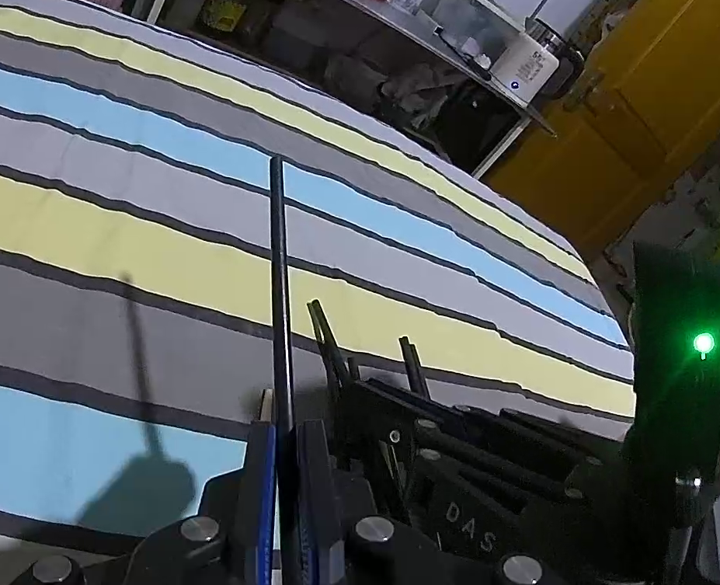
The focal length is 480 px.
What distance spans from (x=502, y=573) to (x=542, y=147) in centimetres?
159.0

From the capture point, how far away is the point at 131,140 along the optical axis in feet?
0.80

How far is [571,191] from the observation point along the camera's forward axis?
164.6cm

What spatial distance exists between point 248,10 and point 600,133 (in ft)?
3.92

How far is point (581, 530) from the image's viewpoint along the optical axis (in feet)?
0.36

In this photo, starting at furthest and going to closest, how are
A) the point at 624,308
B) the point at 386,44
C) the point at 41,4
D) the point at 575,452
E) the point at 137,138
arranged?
1. the point at 624,308
2. the point at 386,44
3. the point at 41,4
4. the point at 137,138
5. the point at 575,452

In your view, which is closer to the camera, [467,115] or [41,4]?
[41,4]

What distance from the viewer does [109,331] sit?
167 millimetres

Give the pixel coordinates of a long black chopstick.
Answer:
(280, 297)

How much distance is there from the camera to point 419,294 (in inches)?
12.21

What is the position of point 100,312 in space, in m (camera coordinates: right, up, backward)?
(-0.102, -0.008, -0.169)

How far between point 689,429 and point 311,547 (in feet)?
0.32

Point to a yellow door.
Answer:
[683, 63]

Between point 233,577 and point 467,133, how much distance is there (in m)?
1.63

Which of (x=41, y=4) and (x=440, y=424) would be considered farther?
(x=41, y=4)

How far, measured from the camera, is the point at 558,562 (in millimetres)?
100

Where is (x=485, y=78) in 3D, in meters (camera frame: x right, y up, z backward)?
(0.336, 0.545, -1.116)

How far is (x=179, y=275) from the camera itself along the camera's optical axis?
205 millimetres

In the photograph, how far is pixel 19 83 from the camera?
0.704 ft
